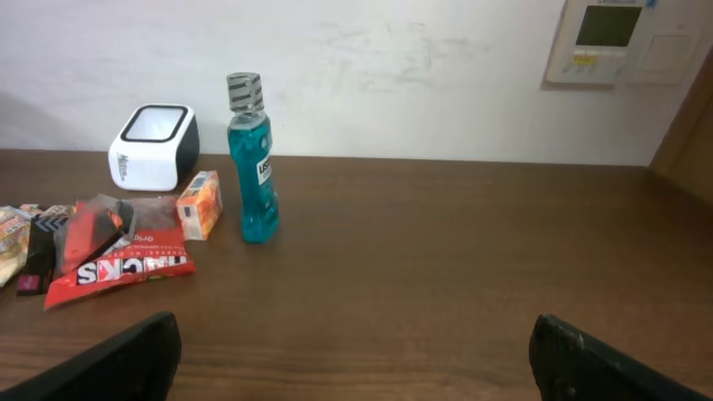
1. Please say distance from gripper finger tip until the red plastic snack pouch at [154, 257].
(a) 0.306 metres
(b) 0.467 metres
a
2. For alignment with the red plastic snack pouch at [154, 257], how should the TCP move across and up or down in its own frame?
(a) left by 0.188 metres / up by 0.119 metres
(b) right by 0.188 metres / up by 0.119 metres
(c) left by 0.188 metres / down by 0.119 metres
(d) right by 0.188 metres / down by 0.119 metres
c
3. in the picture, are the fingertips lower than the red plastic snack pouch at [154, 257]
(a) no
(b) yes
b
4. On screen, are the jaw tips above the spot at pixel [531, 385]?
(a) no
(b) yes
b
